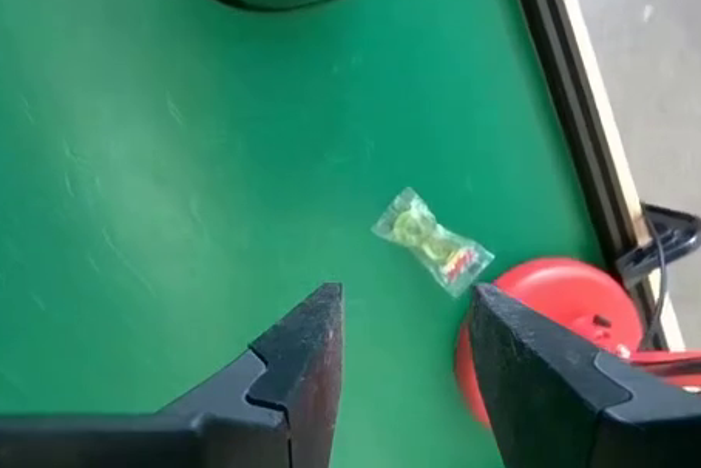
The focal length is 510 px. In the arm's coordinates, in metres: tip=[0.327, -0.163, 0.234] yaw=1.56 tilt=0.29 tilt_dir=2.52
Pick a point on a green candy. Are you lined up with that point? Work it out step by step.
Green candy: pixel (431, 241)
Going straight down, the gripper lands at: (328, 212)
Offset right in the image ≈ 0.072 m
Offset up in the image ≈ -0.021 m
Image right, in the arm's axes = (cos(yaw), sin(yaw)) = (cos(1.56), sin(1.56)) = (0.011, 1.000)
Image up, in the arm's axes = (-sin(yaw), cos(yaw)) = (-1.000, 0.011)
Move = offset right * image right + offset up * image up = 0.072 * (0.011, 1.000) + (-0.021) * (-1.000, 0.011) = (0.022, 0.072) m
Target = tip + move = (0.327, -0.163) + (0.022, 0.072) = (0.349, -0.091) m
Distance to move = sqrt(0.022^2 + 0.072^2) = 0.075 m
Lined up (within 0.02 m)? 0.075 >= 0.02, so no
